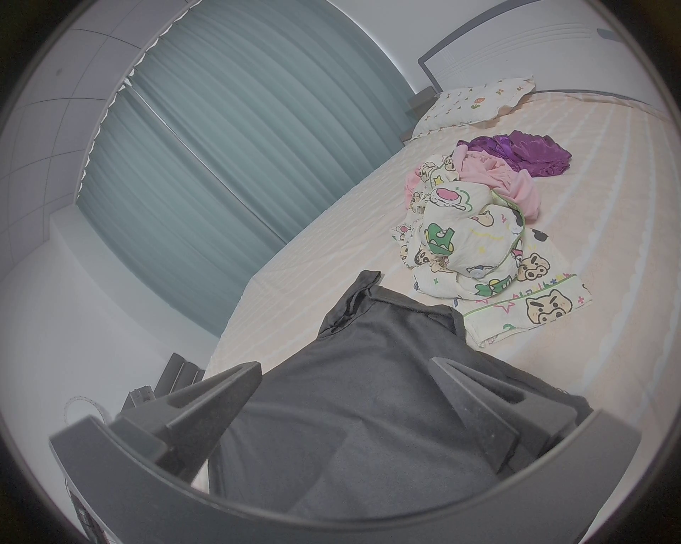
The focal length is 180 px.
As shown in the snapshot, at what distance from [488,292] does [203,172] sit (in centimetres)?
184.9

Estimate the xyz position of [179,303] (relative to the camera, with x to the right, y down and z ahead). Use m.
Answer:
(-1.934, 0.375, 1.758)

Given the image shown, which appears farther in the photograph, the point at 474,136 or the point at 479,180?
the point at 474,136

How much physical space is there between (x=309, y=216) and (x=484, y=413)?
160.2 centimetres

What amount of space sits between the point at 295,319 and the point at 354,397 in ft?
0.93

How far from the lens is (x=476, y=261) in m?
0.16

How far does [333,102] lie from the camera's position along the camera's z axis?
1.09 meters

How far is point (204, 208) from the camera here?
1.33 meters

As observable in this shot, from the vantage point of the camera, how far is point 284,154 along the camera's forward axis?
4.080 ft

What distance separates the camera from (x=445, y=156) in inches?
11.57

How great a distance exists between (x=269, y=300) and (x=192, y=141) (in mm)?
1525

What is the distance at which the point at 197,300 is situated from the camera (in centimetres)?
178.7

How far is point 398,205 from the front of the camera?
499 mm

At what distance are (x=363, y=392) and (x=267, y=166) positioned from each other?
1.57 meters

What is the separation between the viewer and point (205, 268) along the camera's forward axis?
161.9 cm

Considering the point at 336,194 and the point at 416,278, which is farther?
the point at 336,194

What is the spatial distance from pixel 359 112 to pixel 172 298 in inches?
106.74

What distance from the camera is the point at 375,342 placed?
24.8cm

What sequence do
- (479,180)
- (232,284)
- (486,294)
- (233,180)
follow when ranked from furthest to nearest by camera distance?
(232,284) → (233,180) → (479,180) → (486,294)

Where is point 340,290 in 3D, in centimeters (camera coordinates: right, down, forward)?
(0.1, 4.0, 41.0)

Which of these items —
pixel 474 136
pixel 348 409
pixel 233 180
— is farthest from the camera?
pixel 233 180

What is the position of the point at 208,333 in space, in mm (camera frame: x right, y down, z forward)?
(-1719, 792, 2005)

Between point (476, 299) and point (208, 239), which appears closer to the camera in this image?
point (476, 299)
